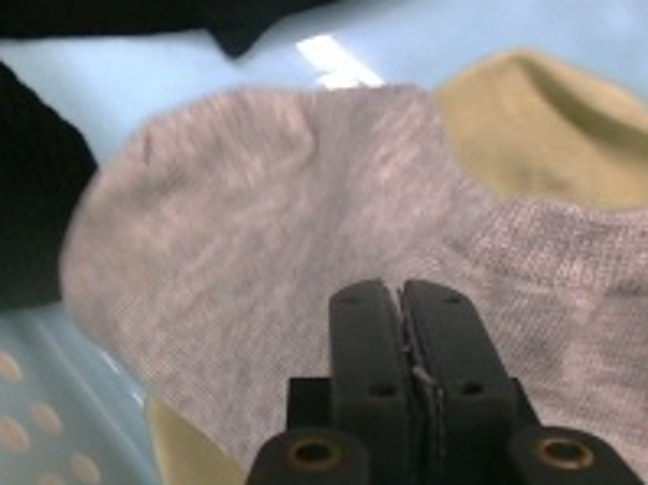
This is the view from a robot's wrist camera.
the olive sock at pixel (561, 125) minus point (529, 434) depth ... 100 mm.
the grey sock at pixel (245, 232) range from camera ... 168 mm.
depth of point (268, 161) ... 171 mm.
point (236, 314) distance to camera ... 163 mm.
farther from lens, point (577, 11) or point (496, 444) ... Point (577, 11).
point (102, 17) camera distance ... 186 mm.
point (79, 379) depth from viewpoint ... 181 mm.
